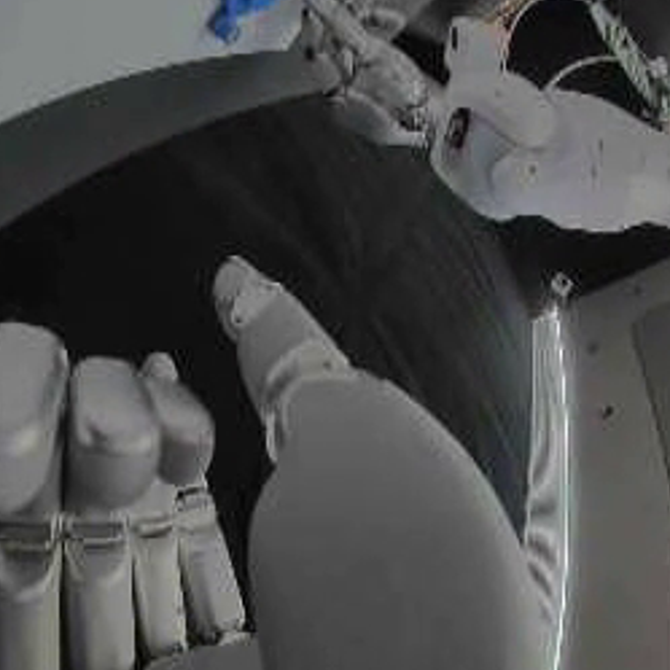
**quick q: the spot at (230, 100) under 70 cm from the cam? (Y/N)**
Y

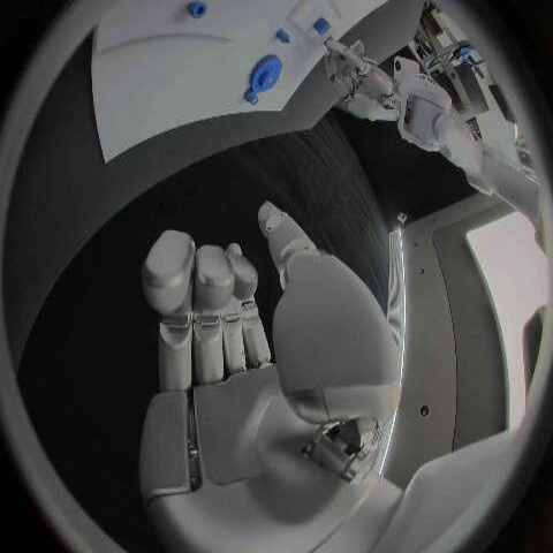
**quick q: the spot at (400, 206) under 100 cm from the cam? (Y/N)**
N

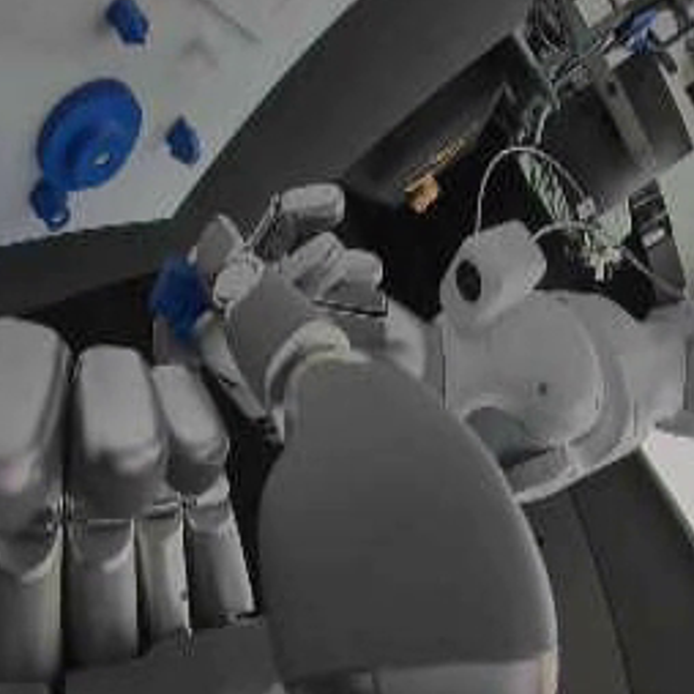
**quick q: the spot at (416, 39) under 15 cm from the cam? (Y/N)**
N

